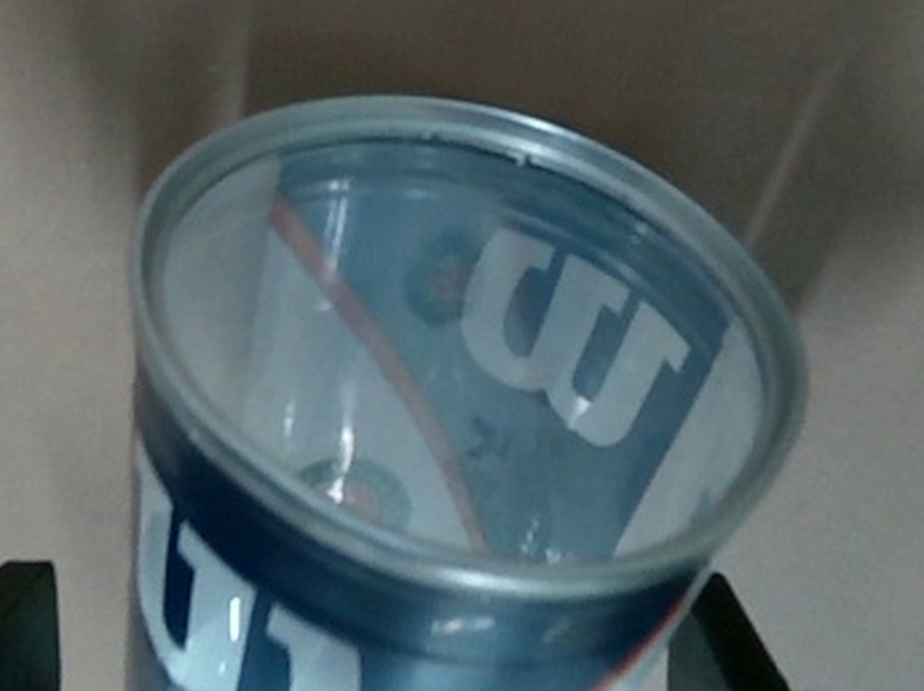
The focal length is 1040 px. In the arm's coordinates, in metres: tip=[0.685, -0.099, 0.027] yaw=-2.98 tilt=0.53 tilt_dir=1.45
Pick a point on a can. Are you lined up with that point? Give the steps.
Can: at (467, 397)
Where the gripper would land: (403, 468)
Gap right in the image ~ 0.014 m
Gap up in the image ~ 0.033 m
Image right, in the arm's axes = (cos(yaw), sin(yaw)) = (cos(-2.98), sin(-2.98)) = (-0.987, -0.161)
Image up, in the arm's axes = (-sin(yaw), cos(yaw)) = (0.161, -0.987)
Move = gap right * image right + gap up * image up = 0.014 * (-0.987, -0.161) + 0.033 * (0.161, -0.987) = (-0.009, -0.035) m
New position = tip + move = (0.685, -0.099) + (-0.009, -0.035) = (0.676, -0.134) m
Length of the move = sqrt((-0.009)**2 + (-0.035)**2) = 0.036 m
Lined up (within 0.02 m)? 0.036 >= 0.02, so no
